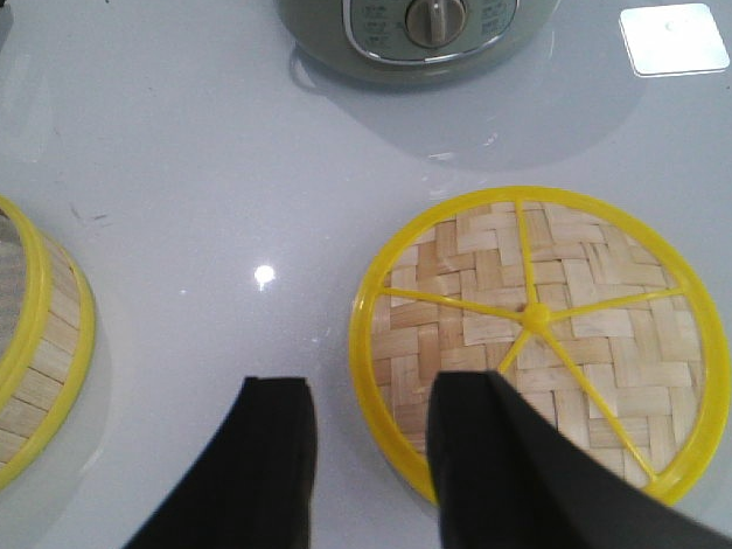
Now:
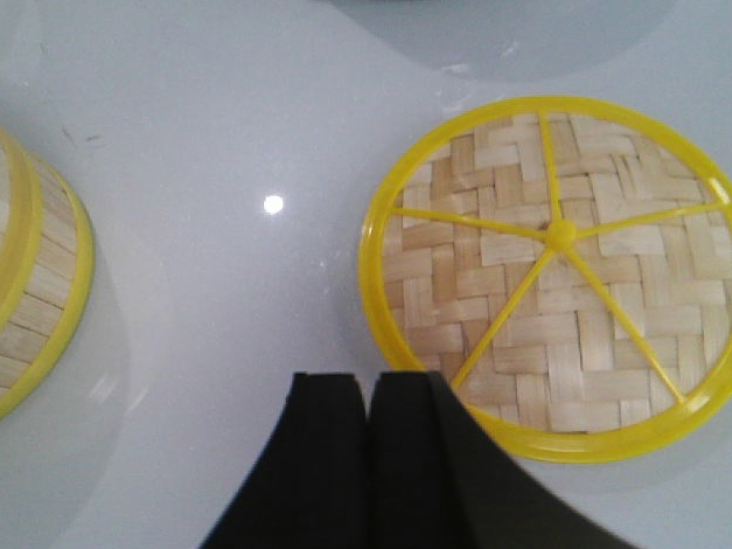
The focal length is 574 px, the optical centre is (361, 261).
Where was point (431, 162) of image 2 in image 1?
[417, 245]
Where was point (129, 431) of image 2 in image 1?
[121, 506]
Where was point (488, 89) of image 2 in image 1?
[470, 177]
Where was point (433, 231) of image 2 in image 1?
[419, 311]
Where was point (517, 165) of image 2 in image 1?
[496, 250]
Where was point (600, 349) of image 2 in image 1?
[576, 428]
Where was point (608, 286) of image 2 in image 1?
[582, 367]
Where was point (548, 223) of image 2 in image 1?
[524, 305]
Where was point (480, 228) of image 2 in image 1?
[462, 309]
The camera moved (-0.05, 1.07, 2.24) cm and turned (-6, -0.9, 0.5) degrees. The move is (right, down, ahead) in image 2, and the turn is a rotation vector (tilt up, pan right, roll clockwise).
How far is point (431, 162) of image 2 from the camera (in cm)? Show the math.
In image 1: (417, 245)
Lens distortion: small
With the camera's turn undone = (417, 245) rotated by (6, 0.9, -0.5) degrees = (426, 184)
Disparity in y = 184 - 162 = 22 px
Pixels from centre = 184 - 261 = -77 px
Depth = (focal length * move down - pixels from centre * move ahead) / disparity = (574 * 1.07 - (-77) * 2.24) / 22 = (614.18 - (-172.48)) / 22 = 786.66 / 22 = 35.8 cm
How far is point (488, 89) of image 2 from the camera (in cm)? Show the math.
In image 1: (470, 177)
Lens distortion: small
With the camera's turn undone = (470, 177) rotated by (6, 0.9, -0.5) degrees = (481, 113)
Disparity in y = 113 - 89 = 24 px
Pixels from centre = 113 - 261 = -148 px
Depth = (focal length * move down - pixels from centre * move ahead) / disparity = (574 * 1.07 - (-148) * 2.24) / 24 = (614.18 - (-331.52)) / 24 = 945.7 / 24 = 39.4 cm
